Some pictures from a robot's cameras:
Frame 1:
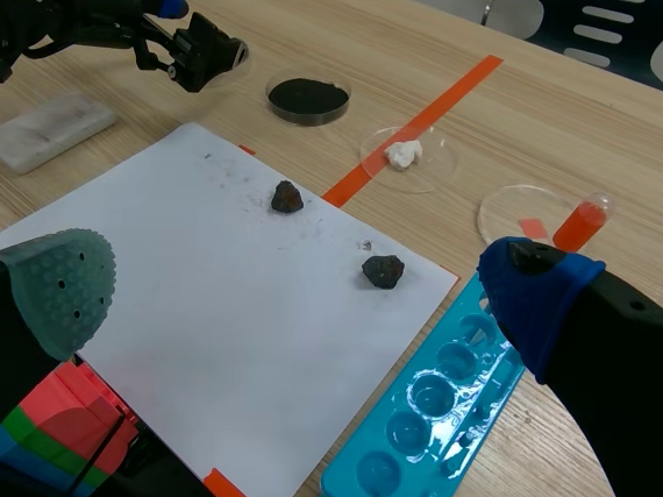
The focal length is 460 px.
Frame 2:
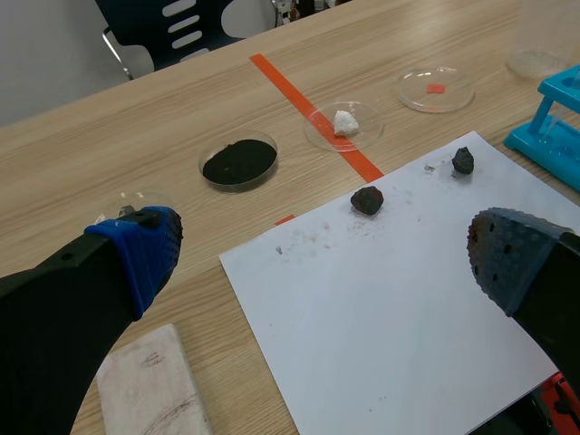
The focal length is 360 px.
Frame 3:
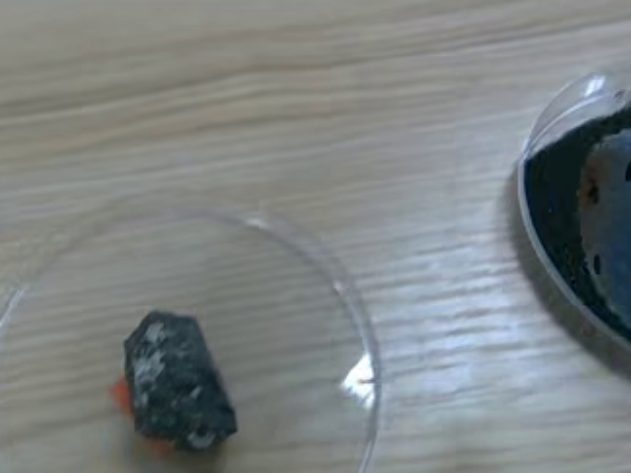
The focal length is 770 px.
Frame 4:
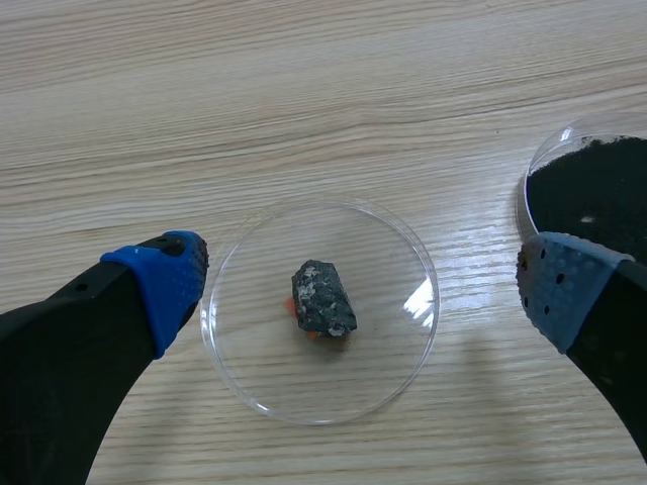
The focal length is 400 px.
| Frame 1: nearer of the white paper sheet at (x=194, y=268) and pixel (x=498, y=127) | the white paper sheet at (x=194, y=268) |
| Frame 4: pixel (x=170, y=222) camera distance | 19.1 cm |
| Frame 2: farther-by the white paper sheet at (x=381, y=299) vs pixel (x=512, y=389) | 5.0 cm |
